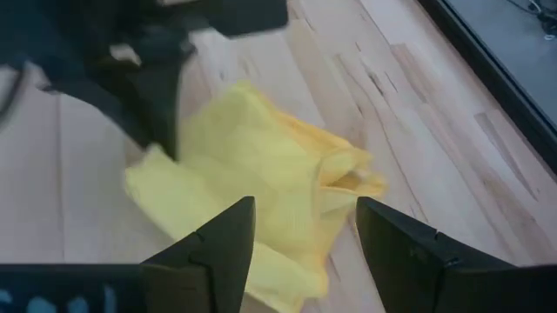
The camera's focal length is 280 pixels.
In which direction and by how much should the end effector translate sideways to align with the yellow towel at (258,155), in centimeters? Left by 2.8 cm.
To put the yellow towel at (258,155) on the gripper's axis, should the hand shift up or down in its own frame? Down.
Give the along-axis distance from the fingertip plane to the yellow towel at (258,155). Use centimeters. 11.9 cm.
